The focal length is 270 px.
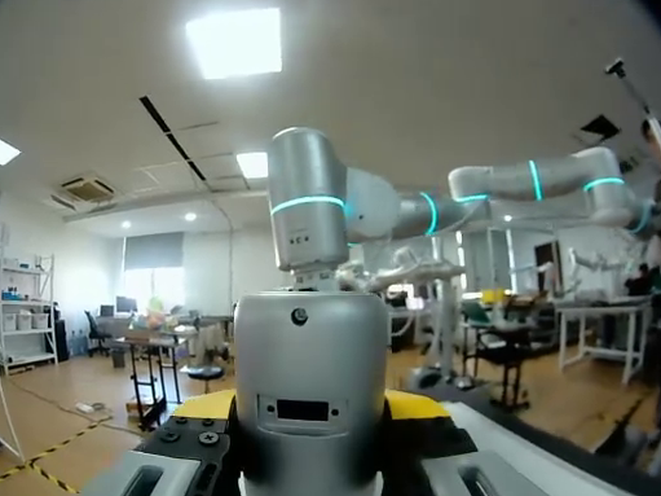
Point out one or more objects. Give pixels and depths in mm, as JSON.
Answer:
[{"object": "probe", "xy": [309, 435], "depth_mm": 64}]

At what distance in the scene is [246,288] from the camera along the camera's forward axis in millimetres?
4681

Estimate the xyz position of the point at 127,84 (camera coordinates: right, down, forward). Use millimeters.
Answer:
(-1538, -1343, 1414)

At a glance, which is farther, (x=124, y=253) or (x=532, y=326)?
(x=124, y=253)

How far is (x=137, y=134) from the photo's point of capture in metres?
2.063

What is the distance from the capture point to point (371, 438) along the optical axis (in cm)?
7.0

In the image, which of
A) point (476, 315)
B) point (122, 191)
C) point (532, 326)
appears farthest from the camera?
point (122, 191)

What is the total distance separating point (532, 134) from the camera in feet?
7.559

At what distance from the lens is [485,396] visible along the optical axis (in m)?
1.577

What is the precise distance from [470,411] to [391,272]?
3.612 feet

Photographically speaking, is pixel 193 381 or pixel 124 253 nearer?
pixel 193 381

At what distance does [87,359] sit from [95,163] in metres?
3.258

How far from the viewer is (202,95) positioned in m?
1.840

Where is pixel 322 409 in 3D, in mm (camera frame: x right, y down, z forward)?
(-2, 45, 67)

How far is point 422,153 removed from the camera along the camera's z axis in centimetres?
307.5

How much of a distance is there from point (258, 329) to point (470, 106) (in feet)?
9.275

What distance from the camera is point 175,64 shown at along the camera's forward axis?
4.661 feet

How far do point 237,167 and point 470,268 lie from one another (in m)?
4.306
